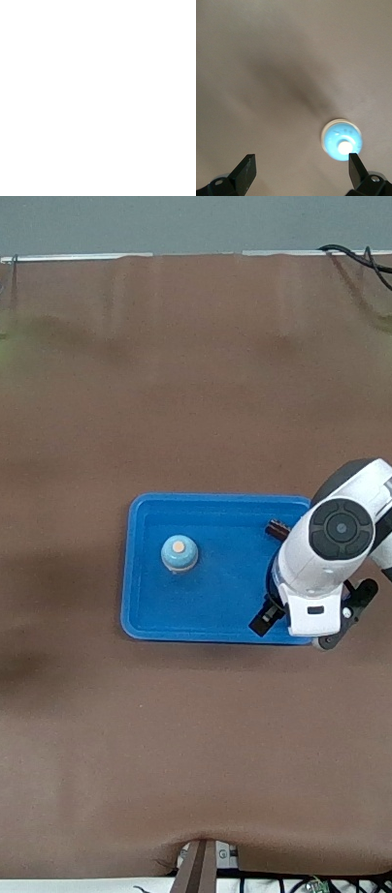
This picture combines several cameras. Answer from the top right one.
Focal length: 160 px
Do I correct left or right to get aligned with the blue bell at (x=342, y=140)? Right
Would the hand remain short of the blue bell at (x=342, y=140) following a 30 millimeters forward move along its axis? Yes
